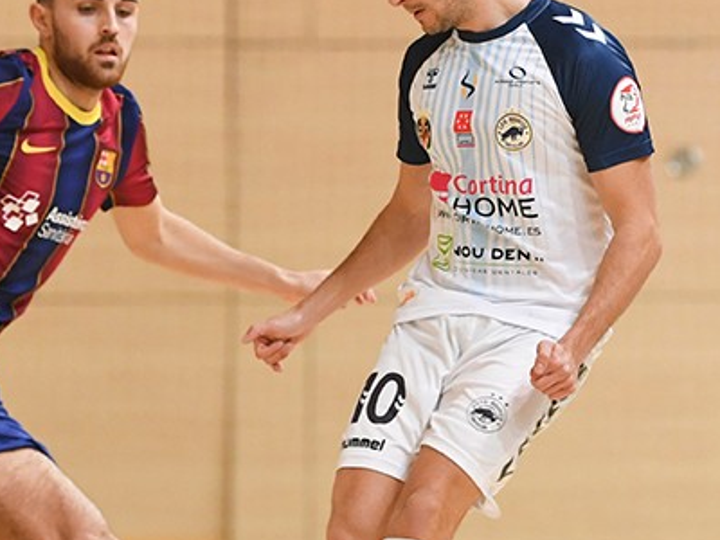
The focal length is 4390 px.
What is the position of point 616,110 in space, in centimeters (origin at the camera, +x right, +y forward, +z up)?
(52, 884, 32)

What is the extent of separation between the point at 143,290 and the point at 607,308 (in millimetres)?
14169

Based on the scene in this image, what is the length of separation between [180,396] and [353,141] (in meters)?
1.60

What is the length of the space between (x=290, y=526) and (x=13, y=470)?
13035mm

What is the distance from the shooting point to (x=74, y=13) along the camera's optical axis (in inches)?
385

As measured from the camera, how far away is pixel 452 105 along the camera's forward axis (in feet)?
30.1

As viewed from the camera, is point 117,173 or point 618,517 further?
point 618,517

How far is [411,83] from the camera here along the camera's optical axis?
31.3 ft

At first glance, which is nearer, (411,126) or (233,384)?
(411,126)

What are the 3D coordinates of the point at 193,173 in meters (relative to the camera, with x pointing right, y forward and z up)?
(-0.86, 22.72, 0.50)

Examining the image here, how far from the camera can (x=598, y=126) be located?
884cm

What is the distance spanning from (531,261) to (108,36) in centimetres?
125

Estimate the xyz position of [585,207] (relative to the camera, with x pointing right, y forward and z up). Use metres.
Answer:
(0.47, 9.15, 0.13)

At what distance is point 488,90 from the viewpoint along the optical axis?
9.06 metres

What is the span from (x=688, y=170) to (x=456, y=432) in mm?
13682

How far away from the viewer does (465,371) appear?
894 centimetres

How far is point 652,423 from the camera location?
22423mm

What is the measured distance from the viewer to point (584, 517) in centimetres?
2240

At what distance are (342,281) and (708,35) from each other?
510 inches

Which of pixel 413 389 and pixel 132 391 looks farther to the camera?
pixel 132 391

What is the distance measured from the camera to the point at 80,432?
22.7 m
